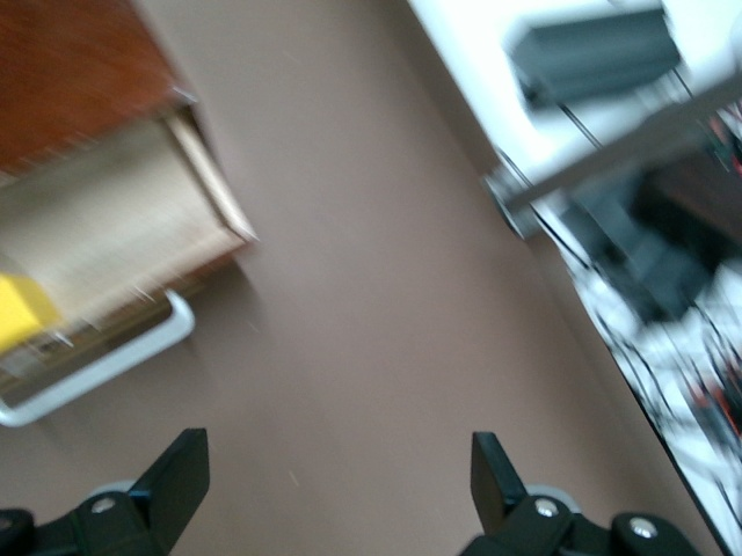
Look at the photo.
What is the lateral distance, with direction, from the gripper tips to the yellow block at column 27, row 309 in centimetres? Use signs: + is right. -> -25.8
Say how far the tool tip is from the white handle at column 171, row 330. In centimetres, please. -> 27.0
how far is the yellow block at column 27, row 309 off the gripper line vertically in the hand cam
In centimetres, please. Count up as positive. -> 1.5
Along the gripper's forward direction, how far do the fingertips have left to the yellow block at column 27, row 309 in centimetres? -> 18.8
